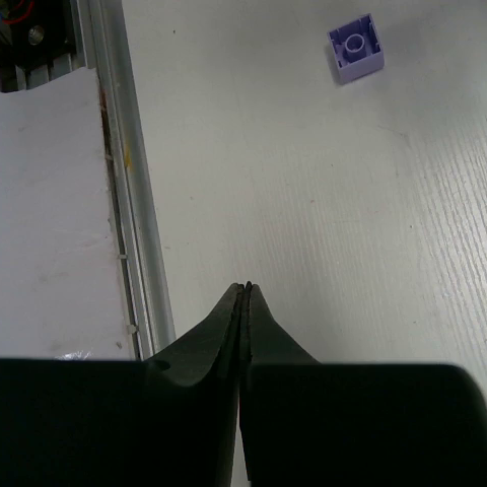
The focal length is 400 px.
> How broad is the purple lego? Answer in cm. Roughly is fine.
Around 3 cm.
